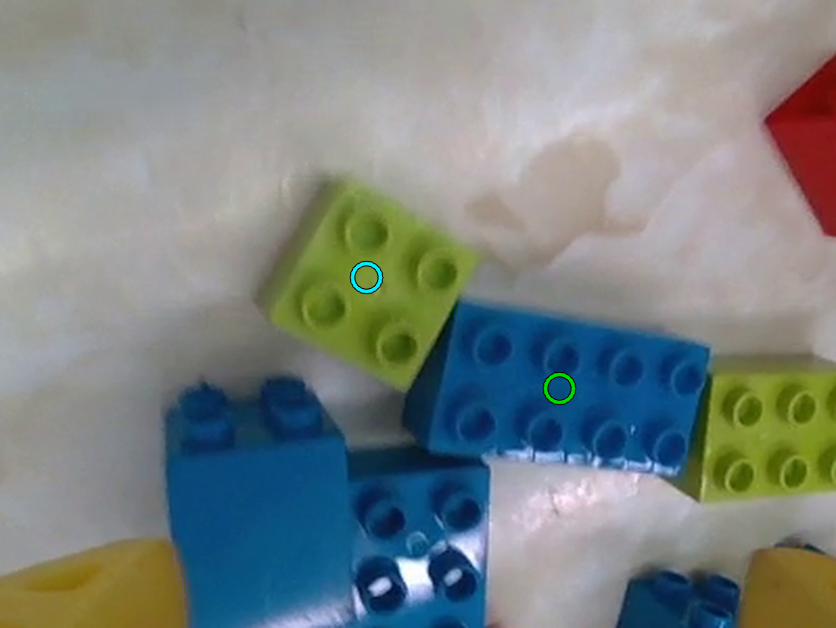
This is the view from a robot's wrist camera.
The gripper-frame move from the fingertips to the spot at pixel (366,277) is 1.9 centimeters to the left, 0.4 centimeters up and 7.4 centimeters forward.
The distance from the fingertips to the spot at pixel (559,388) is 8.6 centimeters.
